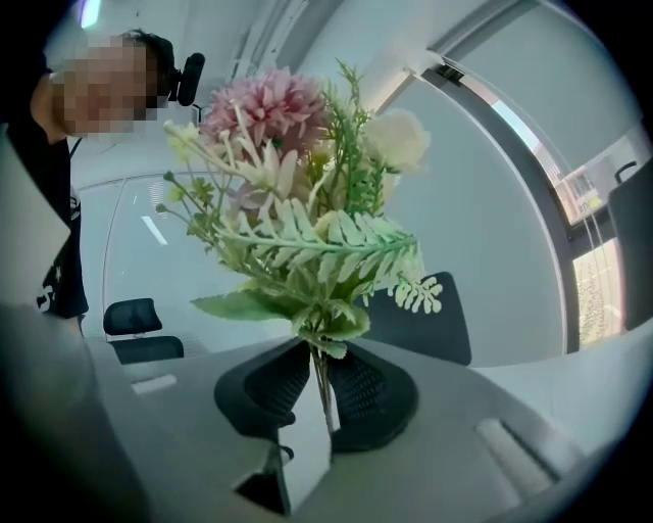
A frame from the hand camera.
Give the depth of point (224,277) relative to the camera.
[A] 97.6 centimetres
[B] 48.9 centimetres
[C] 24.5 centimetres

A

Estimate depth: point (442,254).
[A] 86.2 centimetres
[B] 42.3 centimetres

B

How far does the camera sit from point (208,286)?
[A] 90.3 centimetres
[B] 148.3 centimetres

A

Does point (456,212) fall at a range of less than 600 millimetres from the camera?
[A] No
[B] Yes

B

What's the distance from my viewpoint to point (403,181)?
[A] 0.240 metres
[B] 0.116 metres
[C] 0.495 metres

C

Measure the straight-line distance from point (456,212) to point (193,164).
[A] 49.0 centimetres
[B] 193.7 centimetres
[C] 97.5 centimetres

B

